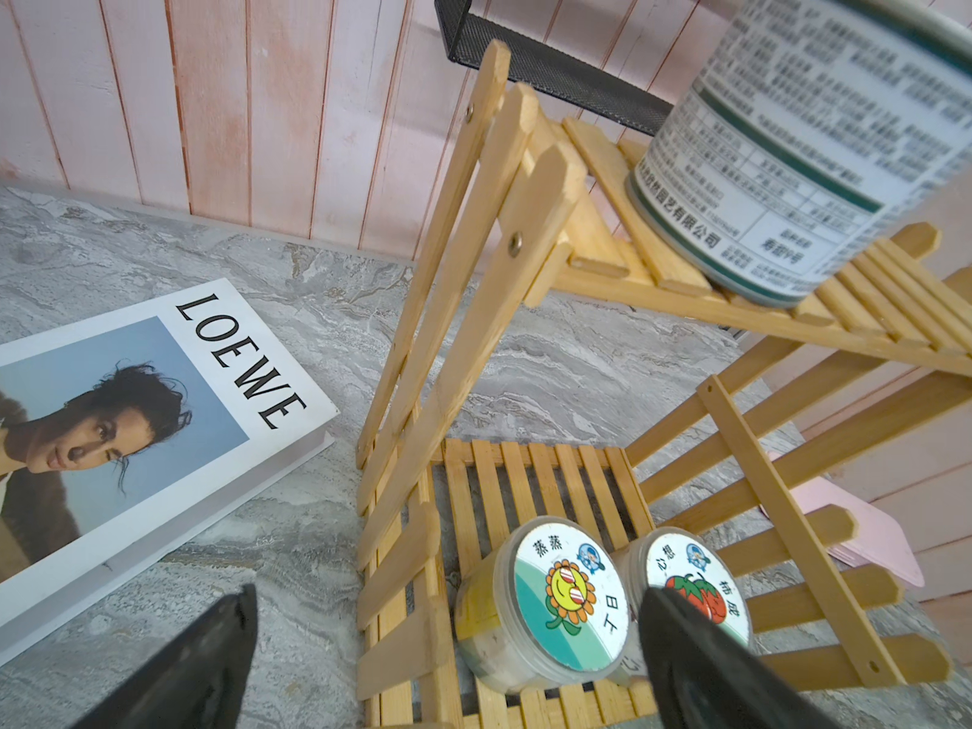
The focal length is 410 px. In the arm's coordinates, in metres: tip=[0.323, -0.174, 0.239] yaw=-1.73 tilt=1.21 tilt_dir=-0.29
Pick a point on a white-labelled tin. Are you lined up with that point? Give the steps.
White-labelled tin: at (844, 102)
Spot straight below the gripper: (331, 698)
Error right in the image ≈ 0.064 m
Error up in the image ≈ 0.082 m
Image right, in the arm's axes = (cos(yaw), sin(yaw)) = (cos(-1.73), sin(-1.73)) = (-0.159, -0.987)
Image up, in the arm's axes = (-sin(yaw), cos(yaw)) = (0.987, -0.159)
Move = error right · image right + error up · image up = 0.064 · (-0.159, -0.987) + 0.082 · (0.987, -0.159) = (0.071, -0.076) m
Goal = tip + move = (0.323, -0.174) + (0.071, -0.076) = (0.394, -0.250) m
Distance to move = √(0.071² + (-0.076)²) = 0.104 m
Lined up (within 0.02 m)? 0.104 ≥ 0.02, so no
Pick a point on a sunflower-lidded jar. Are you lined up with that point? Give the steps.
Sunflower-lidded jar: at (540, 609)
Spot straight below the gripper: (331, 698)
Error right in the image ≈ 0.093 m
Error up in the image ≈ 0.031 m
Image right, in the arm's axes = (cos(yaw), sin(yaw)) = (cos(-1.73), sin(-1.73)) = (-0.159, -0.987)
Image up, in the arm's axes = (-sin(yaw), cos(yaw)) = (0.987, -0.159)
Move = error right · image right + error up · image up = 0.093 · (-0.159, -0.987) + 0.031 · (0.987, -0.159) = (0.016, -0.097) m
Goal = tip + move = (0.323, -0.174) + (0.016, -0.097) = (0.339, -0.271) m
Distance to move = √(0.016² + (-0.097)²) = 0.098 m
Lined up (within 0.02 m)? 0.098 ≥ 0.02, so no
